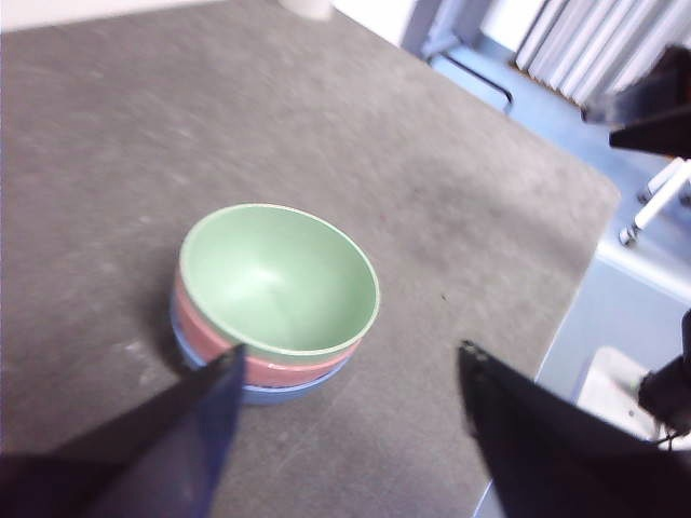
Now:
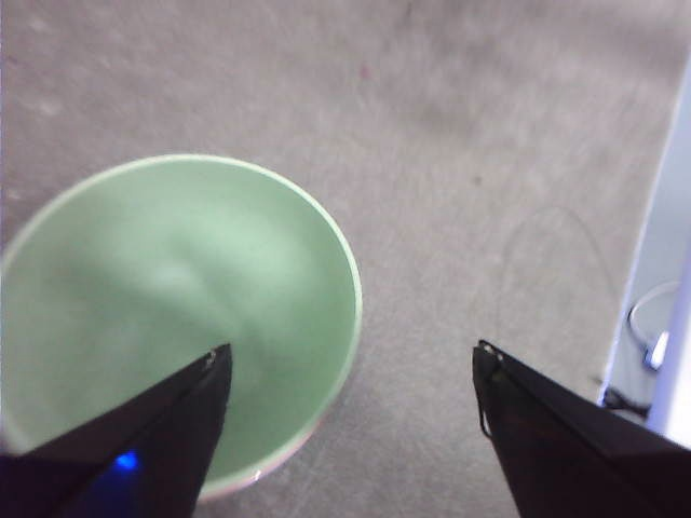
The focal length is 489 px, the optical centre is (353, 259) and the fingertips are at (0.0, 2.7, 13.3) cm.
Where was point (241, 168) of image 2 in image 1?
[316, 222]
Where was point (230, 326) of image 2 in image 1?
[280, 319]
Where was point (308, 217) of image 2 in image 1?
[352, 263]
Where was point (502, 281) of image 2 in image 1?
[449, 359]
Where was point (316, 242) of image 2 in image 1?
[354, 279]
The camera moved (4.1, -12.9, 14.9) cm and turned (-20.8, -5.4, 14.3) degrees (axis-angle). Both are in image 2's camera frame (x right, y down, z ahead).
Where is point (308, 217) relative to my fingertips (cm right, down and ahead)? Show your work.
Match in image 1: (352, 263)
Lens distortion: small
Without the rotation = (352, 263) rotated by (20.8, 5.4, -14.3) degrees = (377, 73)
Disparity in y = 73 − 217 = -144 px
Pixels from centre = 73 − 259 = -186 px
Depth = (focal length × move down − pixels from centre × move ahead) / disparity = (489 × (-12.9) − (-186) × 14.9) / (-144) = (-6308.1 − (-2771.4)) / (-144) = -3536.7 / (-144) = 24.6 cm
Right of the camera = (x − centre x) × depth / focal length = (308 − 353) × 24.6 / 489 = -2.3 cm
Down from the camera = (y − centre y) × depth / focal length = (217 − 259) × 24.6 / 489 = -2.1 cm
Offset = (right, down, depth) − fingertips = (-2.3, -2.1, 24.6) − (0.0, 2.7, 13.3) = (-2.3, -4.8, 11.3) cm
Is that point where the fingertips would close? no
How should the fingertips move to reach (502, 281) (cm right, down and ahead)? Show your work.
Match in image 1: (449, 359)
Lens distortion: small
Without the rotation = (449, 359) rotated by (20.8, 5.4, -14.3) degrees = (498, 148)
Disparity in y = 148 − 281 = -133 px
Pixels from centre = 148 − 259 = -111 px
Depth = (focal length × move down − pixels from centre × move ahead) / disparity = (489 × (-12.9) − (-111) × 14.9) / (-133) = (-6308.1 − (-1653.9)) / (-133) = -4654.2 / (-133) = 35.0 cm
Right of the camera = (x − centre x) × depth / focal length = (502 − 353) × 35.0 / 489 = 10.7 cm
Down from the camera = (y − centre y) × depth / focal length = (281 − 259) × 35.0 / 489 = 1.6 cm
Offset = (right, down, depth) − fingertips = (10.7, 1.6, 35.0) − (0.0, 2.7, 13.3) = (10.7, -1.1, 21.7) cm
Is that point where the fingertips would close? no
